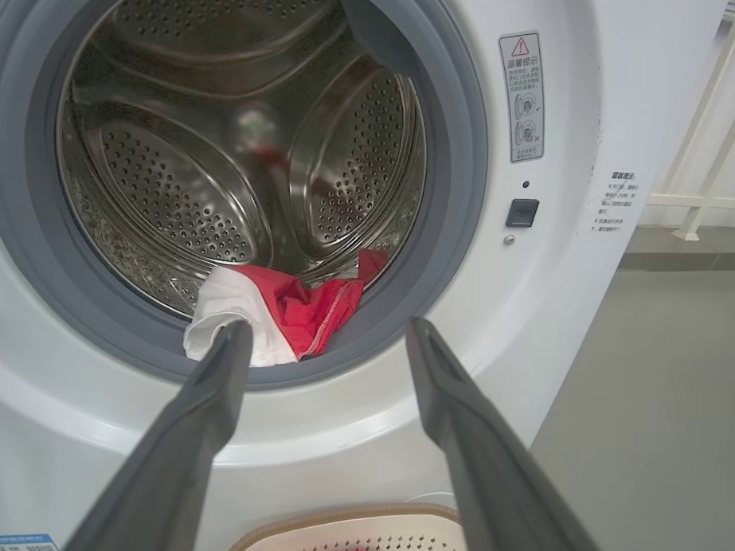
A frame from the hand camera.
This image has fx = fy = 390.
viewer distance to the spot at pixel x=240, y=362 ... 4 inches
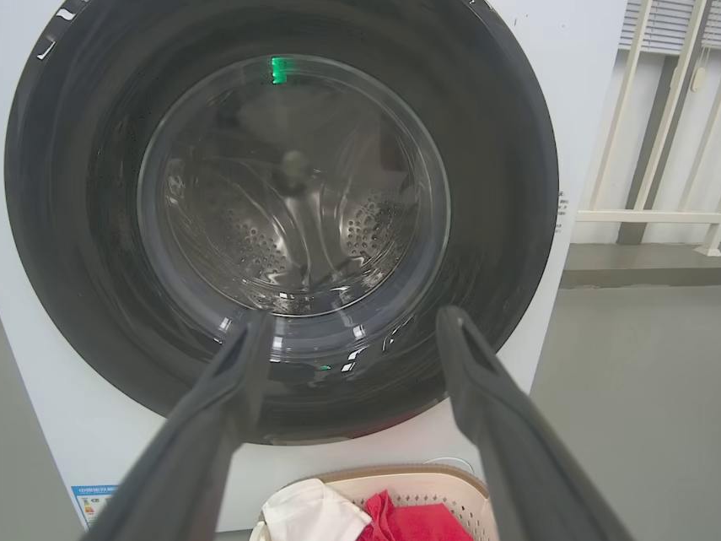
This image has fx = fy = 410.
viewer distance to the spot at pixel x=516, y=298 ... 17 inches
